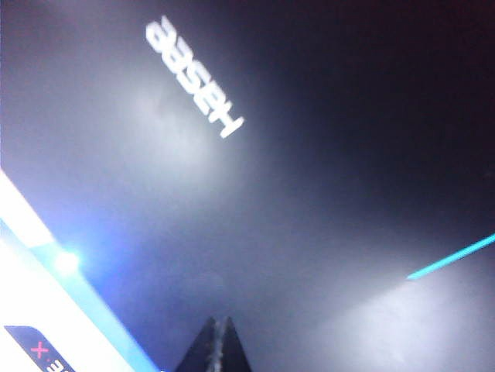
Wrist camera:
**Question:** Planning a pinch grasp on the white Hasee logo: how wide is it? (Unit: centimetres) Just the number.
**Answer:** 1.8

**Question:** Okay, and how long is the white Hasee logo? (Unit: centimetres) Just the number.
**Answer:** 7.9

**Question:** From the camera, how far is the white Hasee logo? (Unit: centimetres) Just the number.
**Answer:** 20.3

